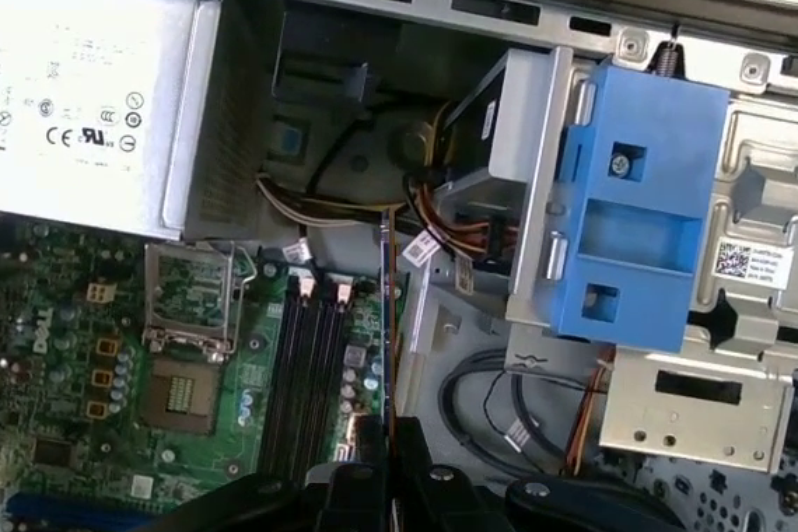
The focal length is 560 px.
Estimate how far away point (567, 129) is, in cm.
17.2
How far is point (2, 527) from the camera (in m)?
0.32
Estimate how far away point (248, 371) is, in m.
0.32
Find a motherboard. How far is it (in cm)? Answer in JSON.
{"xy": [140, 357], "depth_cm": 31.7}
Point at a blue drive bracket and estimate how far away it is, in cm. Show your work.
Location: (637, 168)
Edges: (604, 341), (656, 76)
Apparent span = √((656 − 604)² + (341 − 76)²) = 270 px
Actual span ≈ 8.1 cm
Distance from the camera = focal length × actual span ÷ apparent span = 560 × 8.1 ÷ 270 = 16.8 cm
